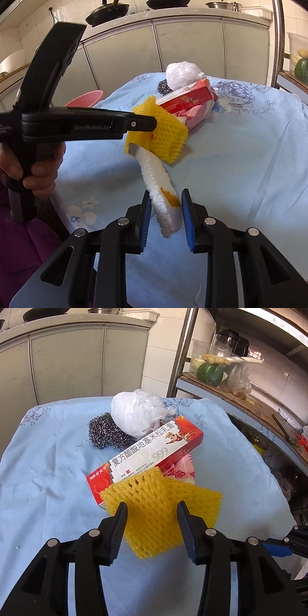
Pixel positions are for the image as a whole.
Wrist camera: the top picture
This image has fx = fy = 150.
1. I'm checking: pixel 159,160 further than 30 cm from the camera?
no
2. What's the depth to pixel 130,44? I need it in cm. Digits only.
61.5
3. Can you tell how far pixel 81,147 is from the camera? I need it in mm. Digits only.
256
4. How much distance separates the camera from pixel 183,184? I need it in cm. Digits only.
15.9
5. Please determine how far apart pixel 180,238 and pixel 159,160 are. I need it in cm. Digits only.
7.9
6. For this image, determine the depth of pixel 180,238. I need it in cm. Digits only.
11.5
